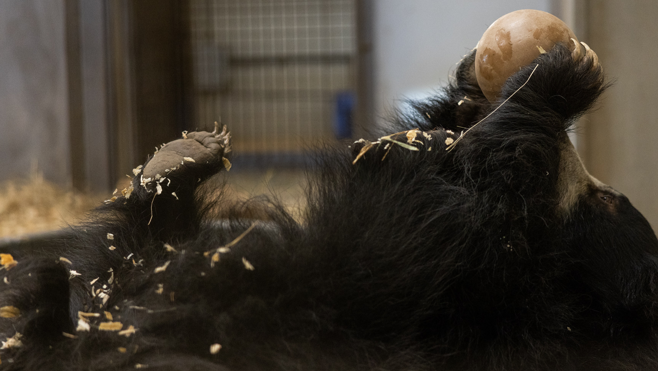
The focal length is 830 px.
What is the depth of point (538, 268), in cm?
131.8
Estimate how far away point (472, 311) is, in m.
1.28
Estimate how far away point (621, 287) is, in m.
1.37
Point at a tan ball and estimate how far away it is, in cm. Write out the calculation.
Location: (516, 46)
Edges: (476, 75), (556, 17)
Apparent span = √((556 − 476)² + (75 − 17)²) = 99 px
Actual span ≈ 16.5 cm
Distance = focal length × actual span / apparent span = 830 × 16.5 / 99 = 138.3 cm
